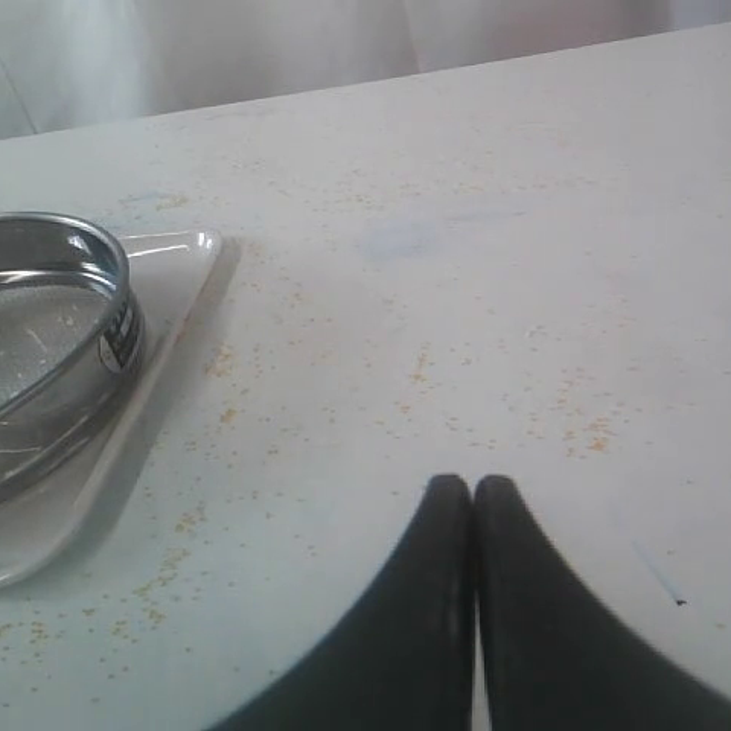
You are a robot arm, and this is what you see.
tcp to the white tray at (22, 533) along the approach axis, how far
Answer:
6.9 in.
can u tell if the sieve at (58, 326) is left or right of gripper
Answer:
Left!
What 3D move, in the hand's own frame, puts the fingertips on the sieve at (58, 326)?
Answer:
It's 8.9 in to the left, 2.8 in down and 12.1 in forward.
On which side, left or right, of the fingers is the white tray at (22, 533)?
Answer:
The white tray at (22, 533)? left.
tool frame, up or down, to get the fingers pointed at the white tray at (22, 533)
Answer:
Shift down.
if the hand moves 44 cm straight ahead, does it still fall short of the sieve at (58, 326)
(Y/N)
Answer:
N.
